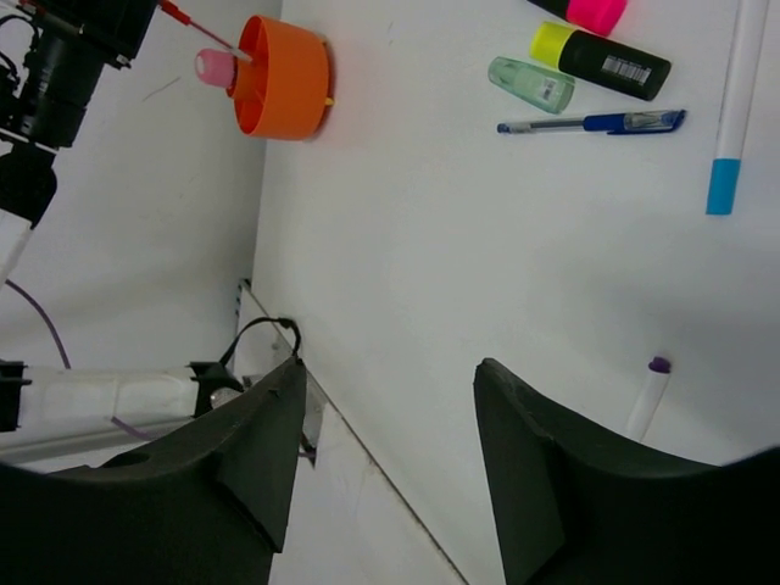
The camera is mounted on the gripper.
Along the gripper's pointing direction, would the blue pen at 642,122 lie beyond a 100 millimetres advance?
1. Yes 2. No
1. Yes
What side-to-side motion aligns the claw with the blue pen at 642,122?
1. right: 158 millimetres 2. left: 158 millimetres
1. right: 158 millimetres
